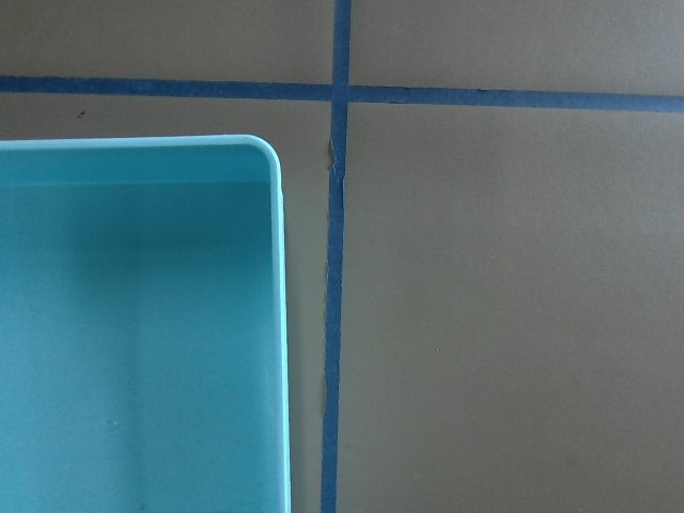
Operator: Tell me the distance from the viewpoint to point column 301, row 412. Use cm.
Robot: 32.4cm
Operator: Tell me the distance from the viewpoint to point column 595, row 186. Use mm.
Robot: 318mm
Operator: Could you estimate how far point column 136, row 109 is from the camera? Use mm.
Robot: 309mm
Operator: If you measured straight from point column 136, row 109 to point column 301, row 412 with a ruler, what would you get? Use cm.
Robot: 22.0cm
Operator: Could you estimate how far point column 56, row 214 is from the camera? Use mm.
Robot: 310mm
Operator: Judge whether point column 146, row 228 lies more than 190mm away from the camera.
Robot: yes
